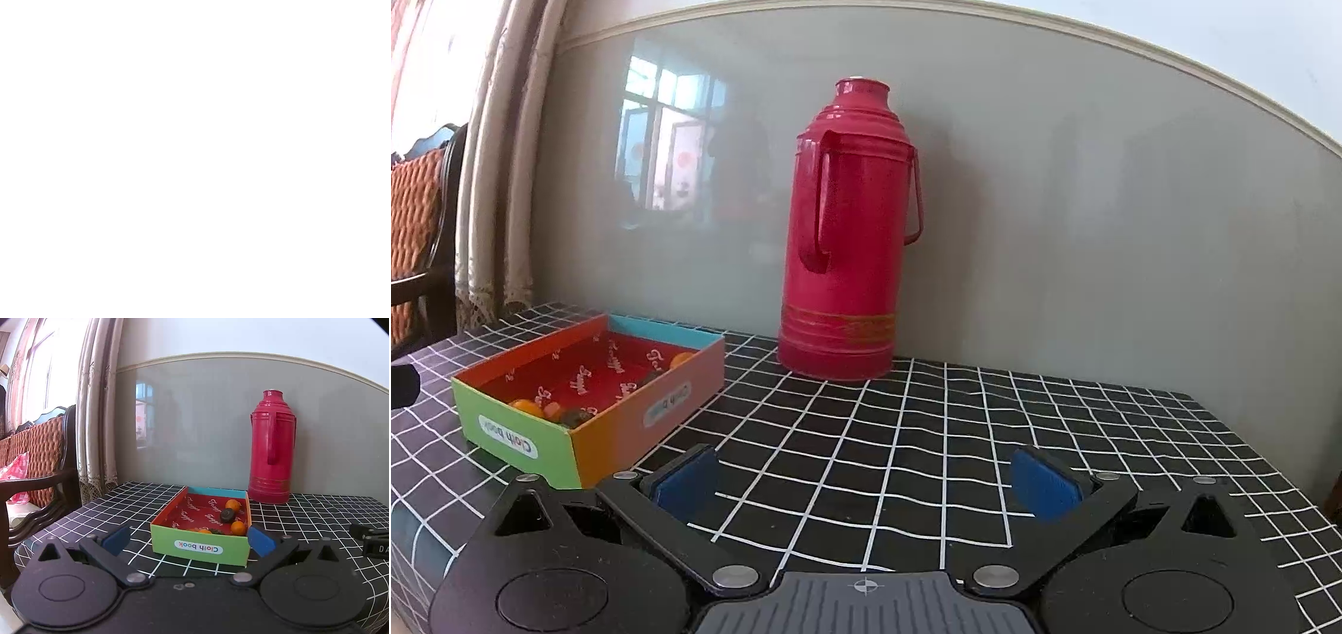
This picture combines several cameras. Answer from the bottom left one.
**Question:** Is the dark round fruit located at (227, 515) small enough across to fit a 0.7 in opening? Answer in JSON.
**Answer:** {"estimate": false}

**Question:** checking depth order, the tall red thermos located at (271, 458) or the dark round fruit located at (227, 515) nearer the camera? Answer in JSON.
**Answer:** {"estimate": "dark round fruit"}

